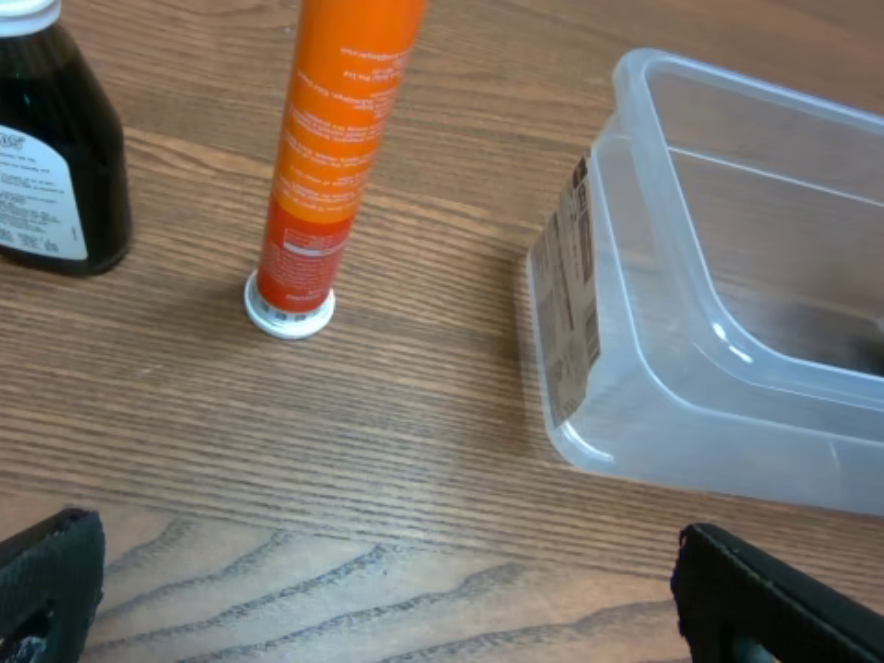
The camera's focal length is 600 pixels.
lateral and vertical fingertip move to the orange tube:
left by 0.6cm / up by 7.3cm
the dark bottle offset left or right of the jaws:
left by 9.6cm
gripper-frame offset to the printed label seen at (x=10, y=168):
left by 10.7cm / up by 4.0cm / forward by 10.2cm
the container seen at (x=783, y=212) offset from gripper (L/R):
right by 17.8cm
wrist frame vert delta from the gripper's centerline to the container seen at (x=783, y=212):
up by 0.4cm
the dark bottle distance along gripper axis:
9.5cm
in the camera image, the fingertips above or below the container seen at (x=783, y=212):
below
